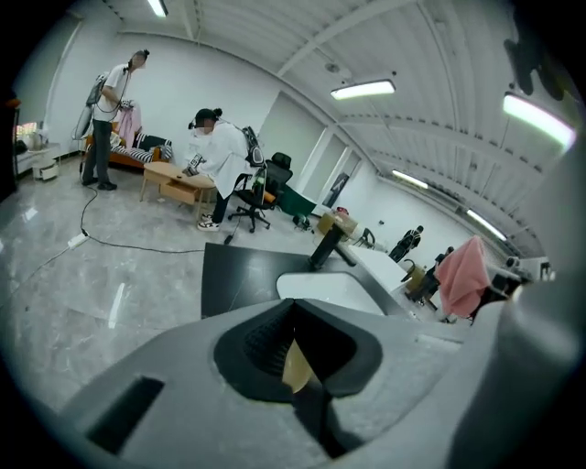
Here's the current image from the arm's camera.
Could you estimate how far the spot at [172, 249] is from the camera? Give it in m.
1.066 m, roughly.
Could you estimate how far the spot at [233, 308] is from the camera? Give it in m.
0.243 m, roughly.
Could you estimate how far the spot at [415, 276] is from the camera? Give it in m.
2.793 m, roughly.
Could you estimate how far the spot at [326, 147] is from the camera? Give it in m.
3.538 m, roughly.
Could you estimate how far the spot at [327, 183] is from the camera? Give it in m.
4.292 m, roughly.
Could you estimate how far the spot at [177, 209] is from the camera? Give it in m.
1.552 m, roughly.
